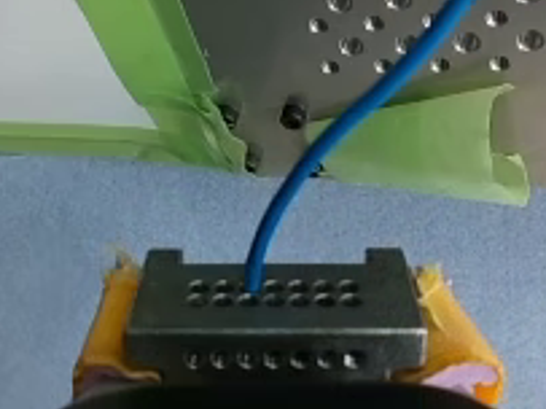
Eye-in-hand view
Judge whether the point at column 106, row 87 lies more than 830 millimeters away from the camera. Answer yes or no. no
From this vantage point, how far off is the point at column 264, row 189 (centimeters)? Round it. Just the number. 41
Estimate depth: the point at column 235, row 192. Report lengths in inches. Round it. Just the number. 16
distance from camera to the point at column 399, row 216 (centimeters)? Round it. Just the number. 42
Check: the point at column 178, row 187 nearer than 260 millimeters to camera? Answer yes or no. no
